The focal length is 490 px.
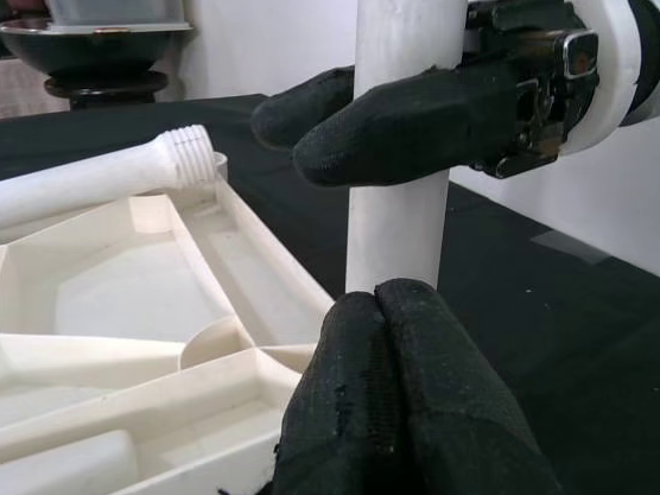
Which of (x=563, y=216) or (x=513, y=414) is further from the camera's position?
(x=563, y=216)

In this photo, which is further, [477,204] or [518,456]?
[477,204]

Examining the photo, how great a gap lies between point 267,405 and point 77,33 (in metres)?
0.899

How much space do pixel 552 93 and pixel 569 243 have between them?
0.276 metres

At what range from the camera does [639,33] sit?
0.503 ft

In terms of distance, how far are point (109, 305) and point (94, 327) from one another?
21mm

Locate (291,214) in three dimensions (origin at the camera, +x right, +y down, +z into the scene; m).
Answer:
(-0.032, -0.028, 0.424)

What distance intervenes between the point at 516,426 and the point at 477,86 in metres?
0.107

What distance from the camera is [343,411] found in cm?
6.2

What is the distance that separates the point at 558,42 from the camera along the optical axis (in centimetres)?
13.8

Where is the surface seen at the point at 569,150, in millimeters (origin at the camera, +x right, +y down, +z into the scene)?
(86, -35, 171)

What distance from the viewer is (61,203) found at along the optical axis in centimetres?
34.2

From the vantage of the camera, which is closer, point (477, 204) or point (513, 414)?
point (513, 414)

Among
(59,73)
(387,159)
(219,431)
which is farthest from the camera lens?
(59,73)

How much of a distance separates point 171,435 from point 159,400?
17 mm

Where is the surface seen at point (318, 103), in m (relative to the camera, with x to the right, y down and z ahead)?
(-0.004, -0.052, 0.178)

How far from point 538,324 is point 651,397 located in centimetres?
7.0

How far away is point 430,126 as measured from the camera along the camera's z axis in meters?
0.132

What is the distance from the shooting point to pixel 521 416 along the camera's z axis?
2.41 inches

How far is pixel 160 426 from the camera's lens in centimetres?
19.8

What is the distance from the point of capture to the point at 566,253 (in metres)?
0.373

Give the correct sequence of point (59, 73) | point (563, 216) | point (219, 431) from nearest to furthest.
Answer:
point (219, 431) → point (563, 216) → point (59, 73)

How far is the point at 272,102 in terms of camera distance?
0.185 meters
